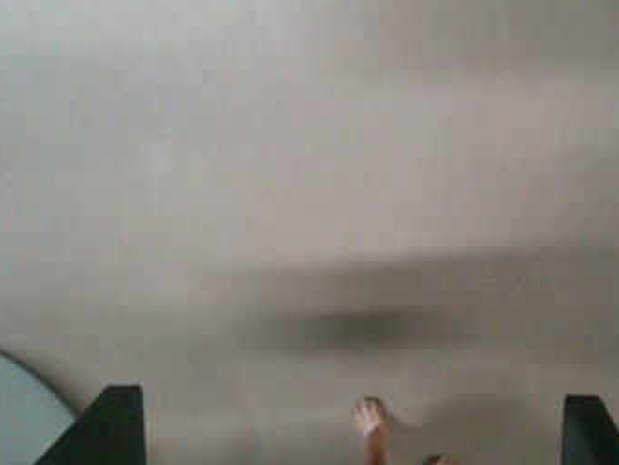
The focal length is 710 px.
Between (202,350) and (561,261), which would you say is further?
(202,350)

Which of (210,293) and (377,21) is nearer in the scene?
(377,21)

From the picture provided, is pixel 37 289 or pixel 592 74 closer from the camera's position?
pixel 592 74

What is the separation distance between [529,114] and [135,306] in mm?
128

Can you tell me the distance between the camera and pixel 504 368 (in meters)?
0.208

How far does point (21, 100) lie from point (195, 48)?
53 millimetres

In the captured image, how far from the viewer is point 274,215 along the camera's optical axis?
20.5cm

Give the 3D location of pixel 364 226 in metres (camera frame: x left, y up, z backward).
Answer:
(-0.016, 0.002, -0.201)

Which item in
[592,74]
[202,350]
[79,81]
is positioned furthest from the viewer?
[202,350]

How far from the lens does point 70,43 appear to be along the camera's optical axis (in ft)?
0.653

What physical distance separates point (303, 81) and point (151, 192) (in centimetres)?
5.5

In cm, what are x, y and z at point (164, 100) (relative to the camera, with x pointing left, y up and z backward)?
(3.9, 3.7, -20.0)

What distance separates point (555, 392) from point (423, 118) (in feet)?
0.298

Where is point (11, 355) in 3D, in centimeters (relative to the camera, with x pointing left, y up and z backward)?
(9.1, -3.7, -23.7)

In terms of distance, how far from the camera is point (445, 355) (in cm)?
21.0

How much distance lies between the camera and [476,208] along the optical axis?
0.193 meters

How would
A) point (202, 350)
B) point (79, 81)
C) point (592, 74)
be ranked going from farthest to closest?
point (202, 350)
point (79, 81)
point (592, 74)

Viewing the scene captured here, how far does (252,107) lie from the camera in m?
0.196

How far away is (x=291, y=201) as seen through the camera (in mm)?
203

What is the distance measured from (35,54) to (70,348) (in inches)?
3.52

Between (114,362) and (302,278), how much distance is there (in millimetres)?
66

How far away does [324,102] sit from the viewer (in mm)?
191

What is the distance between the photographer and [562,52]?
175 mm
